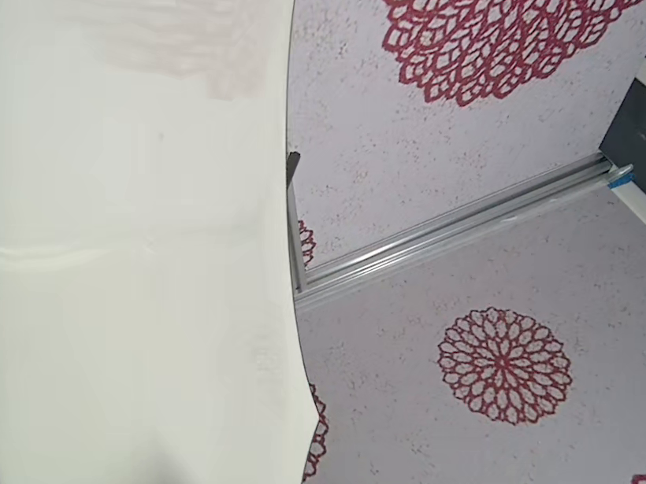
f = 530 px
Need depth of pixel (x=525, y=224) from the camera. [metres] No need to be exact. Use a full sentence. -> From where the picture was taken, pixel (x=525, y=224) is about 0.96 m away.
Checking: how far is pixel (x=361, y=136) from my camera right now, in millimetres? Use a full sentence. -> Pixel (x=361, y=136) sits 719 mm from the camera.
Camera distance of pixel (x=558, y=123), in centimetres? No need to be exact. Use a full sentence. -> From the lens, pixel (x=558, y=123) is about 88 cm away.
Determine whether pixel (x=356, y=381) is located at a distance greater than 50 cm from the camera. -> Yes.
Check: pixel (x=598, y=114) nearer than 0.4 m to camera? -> No.
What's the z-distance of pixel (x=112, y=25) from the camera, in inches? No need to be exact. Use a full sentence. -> Seen from the camera, pixel (x=112, y=25) lies at a depth of 3 in.
